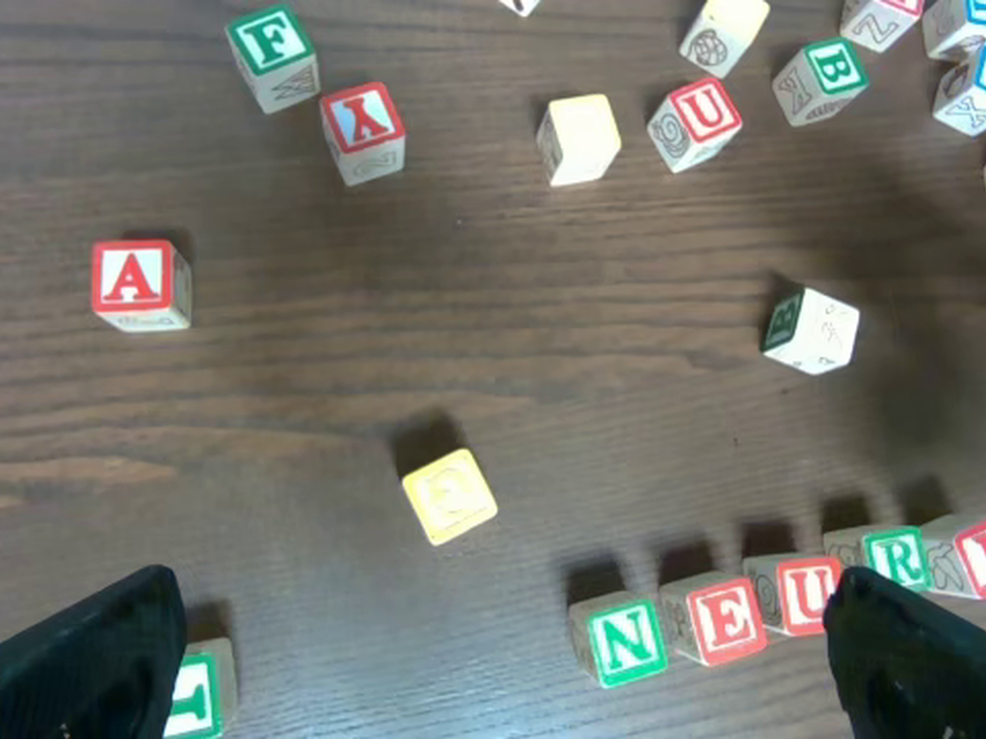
[request] Sweeping your eyes across the image from left to right, which do you reach first, the yellow-faced cube at 446,489 or the green-lettered cube at 274,50?
[reply] The green-lettered cube.
[request] Suppose the yellow-faced cube at 446,489 was accidentally set down in the green-lettered cube at 274,50's spot. To return it, should it go right or left in this view?
[reply] Right.
[request] Which has less clearance from the photo's bottom edge, the yellow-faced cube at 446,489 or the green-lettered cube at 274,50?
[reply] The yellow-faced cube.
